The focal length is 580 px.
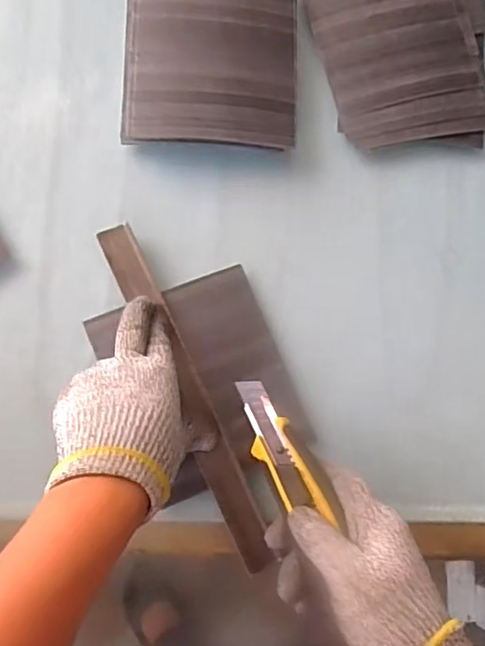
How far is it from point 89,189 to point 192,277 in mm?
114

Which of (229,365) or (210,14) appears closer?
(229,365)

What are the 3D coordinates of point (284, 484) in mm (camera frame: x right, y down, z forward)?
(27, 103, 362)

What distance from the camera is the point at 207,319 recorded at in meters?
0.46

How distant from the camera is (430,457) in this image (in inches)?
18.38

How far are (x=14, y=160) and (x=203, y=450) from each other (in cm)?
28.7

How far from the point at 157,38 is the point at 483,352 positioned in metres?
0.38

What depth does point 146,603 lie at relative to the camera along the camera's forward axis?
1126 millimetres

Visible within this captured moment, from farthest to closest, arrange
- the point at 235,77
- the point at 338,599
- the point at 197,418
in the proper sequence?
the point at 235,77 > the point at 197,418 > the point at 338,599

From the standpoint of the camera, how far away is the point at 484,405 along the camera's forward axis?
47.7cm

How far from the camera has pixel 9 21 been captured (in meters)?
0.54

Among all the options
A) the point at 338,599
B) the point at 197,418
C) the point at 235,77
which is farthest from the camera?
the point at 235,77

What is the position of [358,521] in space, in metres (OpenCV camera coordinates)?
(0.067, 0.116, 0.326)

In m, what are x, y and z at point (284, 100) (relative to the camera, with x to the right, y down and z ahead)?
(0.036, -0.180, 0.491)

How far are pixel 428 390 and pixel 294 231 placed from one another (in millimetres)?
177

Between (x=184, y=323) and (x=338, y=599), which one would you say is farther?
(x=184, y=323)

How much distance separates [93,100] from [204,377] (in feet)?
0.85

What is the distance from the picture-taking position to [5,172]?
507mm

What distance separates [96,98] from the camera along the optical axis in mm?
526

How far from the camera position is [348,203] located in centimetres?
50.8

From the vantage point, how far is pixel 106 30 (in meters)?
0.54

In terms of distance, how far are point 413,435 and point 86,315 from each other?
0.28 metres
